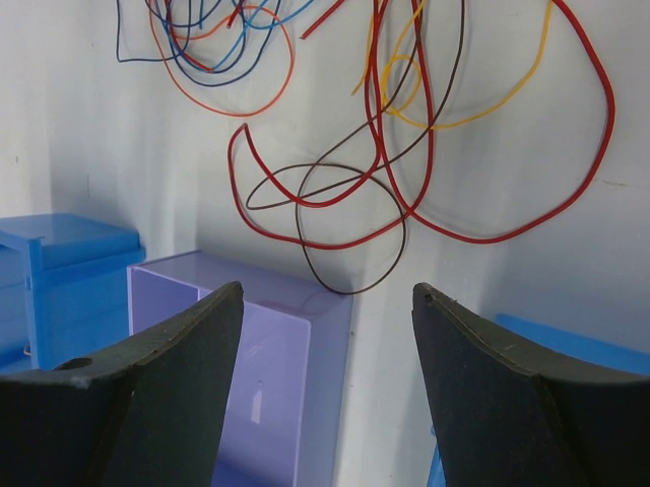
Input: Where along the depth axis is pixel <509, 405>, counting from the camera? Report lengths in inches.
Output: Approximately 2.7in.
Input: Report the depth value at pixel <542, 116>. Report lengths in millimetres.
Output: Approximately 235mm.
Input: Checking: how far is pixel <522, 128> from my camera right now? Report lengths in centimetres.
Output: Approximately 24.1cm.
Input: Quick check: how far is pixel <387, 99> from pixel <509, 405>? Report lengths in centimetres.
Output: Approximately 24.1cm.
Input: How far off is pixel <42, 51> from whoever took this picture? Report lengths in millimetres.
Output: Approximately 433mm.
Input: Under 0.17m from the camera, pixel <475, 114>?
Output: No.
